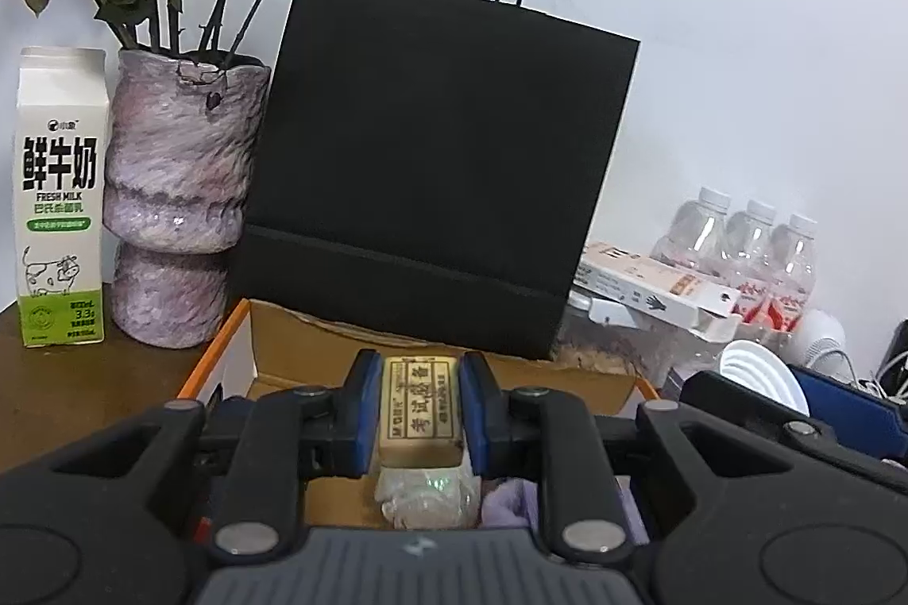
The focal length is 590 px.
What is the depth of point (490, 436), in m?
0.097
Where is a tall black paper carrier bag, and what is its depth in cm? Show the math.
Pixel: (435, 144)
Opposite edges: (263, 124), (595, 204)
Span in pixels = sqrt((595 - 263)^2 + (204 - 124)^2) = 342 px
Physical span ≈ 24.9 cm
Distance = focal length * physical span / span in pixels = 590 * 24.9 / 342 = 43.0 cm
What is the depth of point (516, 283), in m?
0.444
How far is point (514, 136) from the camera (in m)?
0.416
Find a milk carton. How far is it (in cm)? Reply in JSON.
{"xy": [60, 125], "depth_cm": 36.4}
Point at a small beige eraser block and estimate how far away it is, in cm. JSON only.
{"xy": [418, 433], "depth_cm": 12.1}
